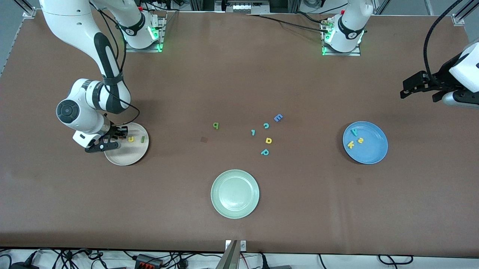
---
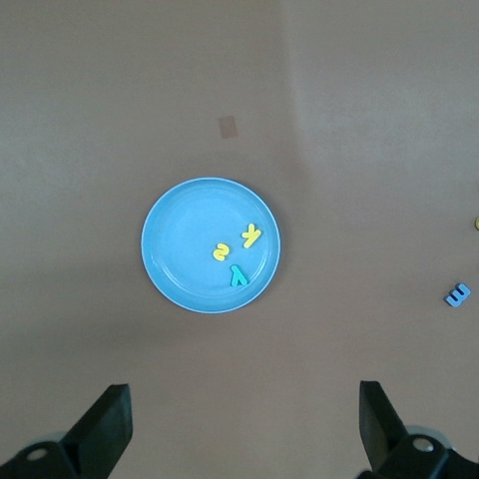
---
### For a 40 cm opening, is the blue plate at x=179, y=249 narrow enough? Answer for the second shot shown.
Yes

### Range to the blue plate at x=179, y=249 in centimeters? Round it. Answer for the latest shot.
Around 57 cm

